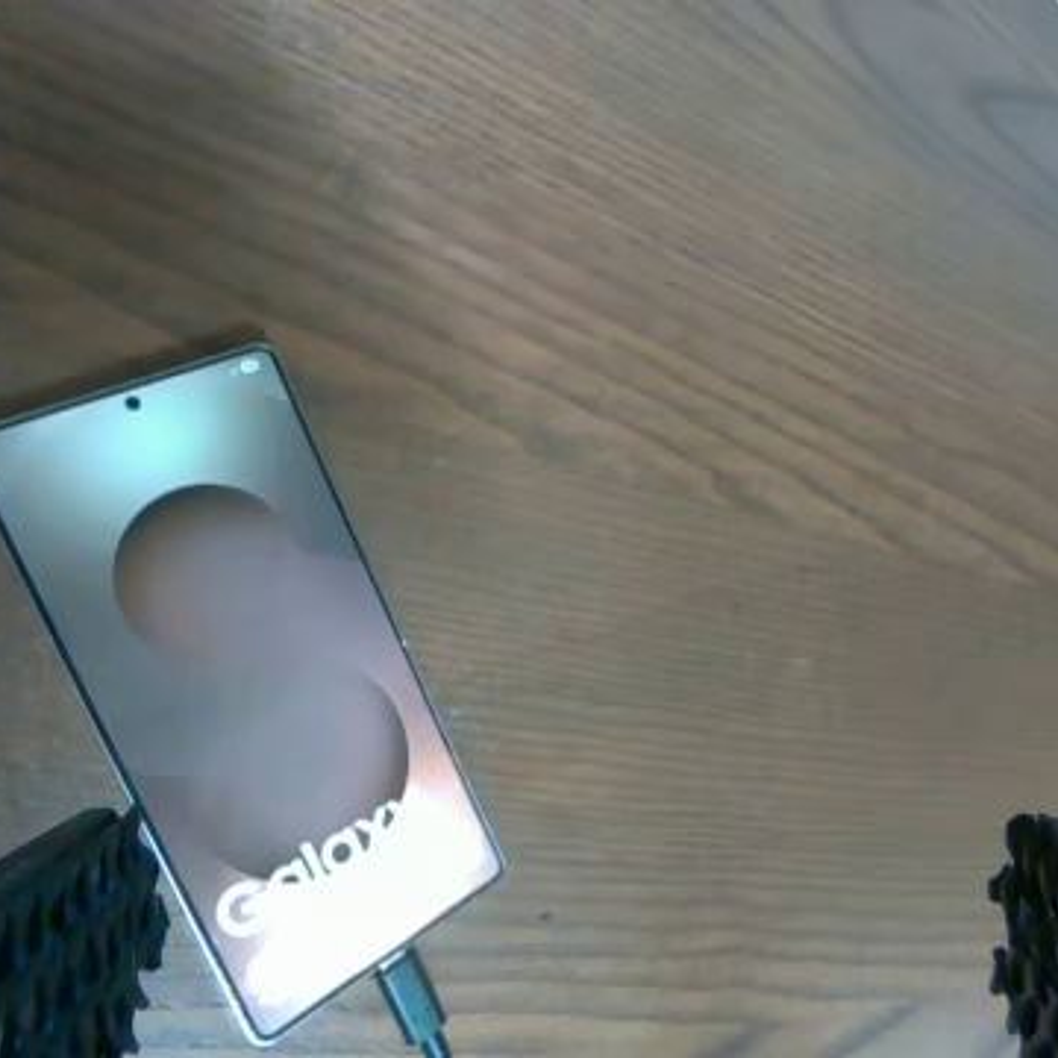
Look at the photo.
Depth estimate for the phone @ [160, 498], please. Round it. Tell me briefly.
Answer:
From the viewpoint of this photo, the phone @ [160, 498] is 9 inches away.
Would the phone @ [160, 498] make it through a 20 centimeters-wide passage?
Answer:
Yep
